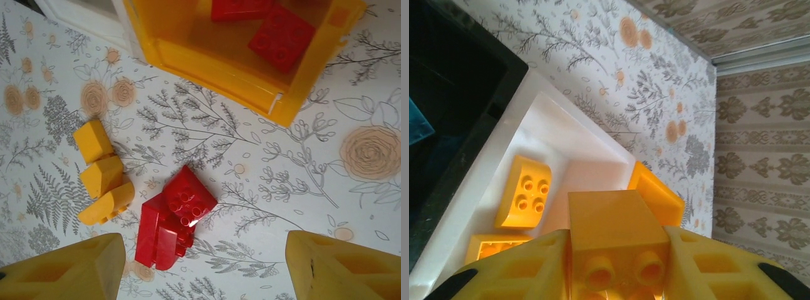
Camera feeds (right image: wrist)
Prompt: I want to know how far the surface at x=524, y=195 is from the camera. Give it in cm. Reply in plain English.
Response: Close to 20.3 centimeters.

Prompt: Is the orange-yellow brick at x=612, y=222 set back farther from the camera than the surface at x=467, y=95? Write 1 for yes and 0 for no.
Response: 0

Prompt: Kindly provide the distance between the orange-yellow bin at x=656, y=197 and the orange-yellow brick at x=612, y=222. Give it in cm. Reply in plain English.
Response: It comes to 19.3 centimeters.

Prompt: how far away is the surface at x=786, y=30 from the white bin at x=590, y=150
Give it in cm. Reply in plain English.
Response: Around 48.5 centimeters.

